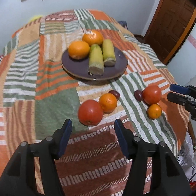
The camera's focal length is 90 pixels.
| the surface at (86, 159) z-depth | 13.6 cm. |
| depth offset the cloth-covered table at (22, 84) relative to the tomato at (90, 112) | 3.6 cm. |
| farther from camera (the surface at (39, 135) vs the plum at (138, 95)) | The plum at (138, 95). |
